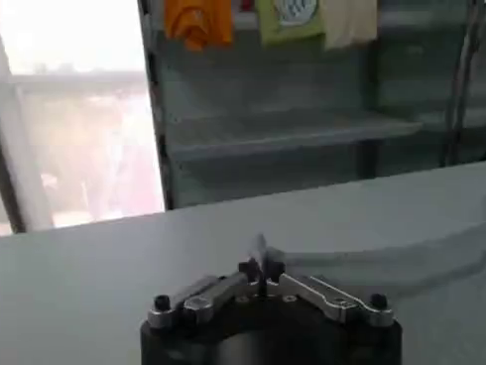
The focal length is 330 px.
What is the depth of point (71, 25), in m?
1.30
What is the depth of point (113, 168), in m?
1.54
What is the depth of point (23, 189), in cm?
149.6
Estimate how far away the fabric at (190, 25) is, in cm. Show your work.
Physical span ≈ 17.8 cm
Edges: (165, 25), (231, 25)
Span in pixels = 231 - 165 = 66 px
Distance = focal length * physical span / span in pixels = 330 * 17.8 / 66 = 89.0 cm
